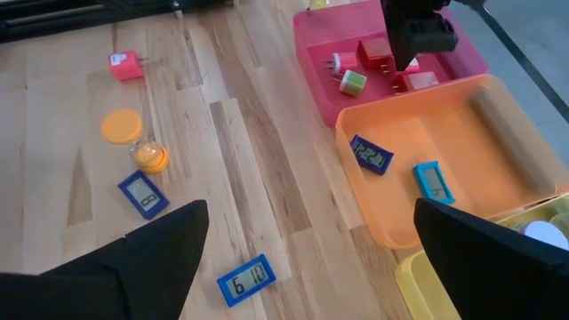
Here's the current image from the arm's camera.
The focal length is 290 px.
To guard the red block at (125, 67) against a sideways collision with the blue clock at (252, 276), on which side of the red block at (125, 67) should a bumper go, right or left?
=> right
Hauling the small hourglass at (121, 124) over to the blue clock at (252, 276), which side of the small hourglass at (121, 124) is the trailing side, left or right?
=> left
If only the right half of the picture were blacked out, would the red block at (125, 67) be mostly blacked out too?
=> no
